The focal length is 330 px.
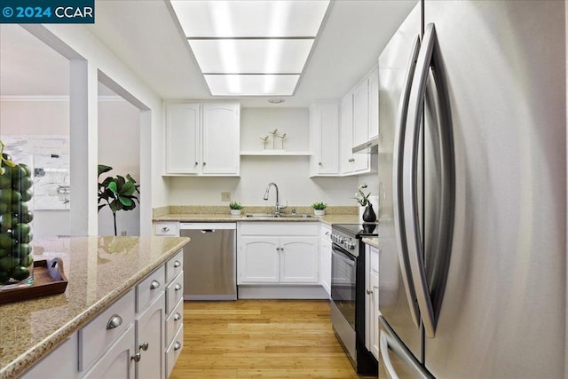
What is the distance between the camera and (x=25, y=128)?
4113 mm

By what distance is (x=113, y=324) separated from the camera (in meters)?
1.03

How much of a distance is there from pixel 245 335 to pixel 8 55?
3180 mm

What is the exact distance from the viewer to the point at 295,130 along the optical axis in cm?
427

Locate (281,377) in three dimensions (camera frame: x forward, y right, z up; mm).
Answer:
(2129, -14, -1229)

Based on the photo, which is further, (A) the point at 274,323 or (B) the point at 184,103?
(B) the point at 184,103

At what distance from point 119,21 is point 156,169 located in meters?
1.82

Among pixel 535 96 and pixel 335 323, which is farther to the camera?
pixel 335 323

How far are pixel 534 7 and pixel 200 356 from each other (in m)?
2.61

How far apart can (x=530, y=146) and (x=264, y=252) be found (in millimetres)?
3277

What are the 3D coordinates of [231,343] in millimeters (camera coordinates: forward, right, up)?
(2604, -422, -1226)

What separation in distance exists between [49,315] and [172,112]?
3401mm

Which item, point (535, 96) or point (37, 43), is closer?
point (535, 96)

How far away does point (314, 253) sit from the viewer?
3.64 metres

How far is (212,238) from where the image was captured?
11.7ft

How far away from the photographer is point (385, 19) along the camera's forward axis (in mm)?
2033

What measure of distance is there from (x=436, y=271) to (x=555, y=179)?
0.32m

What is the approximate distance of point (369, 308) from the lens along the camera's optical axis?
2.04 m

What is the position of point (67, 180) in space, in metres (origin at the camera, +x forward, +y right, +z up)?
(2.74, -1.82, 0.07)

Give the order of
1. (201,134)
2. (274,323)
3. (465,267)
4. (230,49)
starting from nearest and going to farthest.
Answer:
(465,267) → (230,49) → (274,323) → (201,134)

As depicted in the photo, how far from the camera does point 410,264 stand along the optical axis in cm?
75

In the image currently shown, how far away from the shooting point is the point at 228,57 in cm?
256

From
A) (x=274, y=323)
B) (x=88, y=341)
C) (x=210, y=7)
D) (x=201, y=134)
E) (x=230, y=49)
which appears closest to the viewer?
(x=88, y=341)
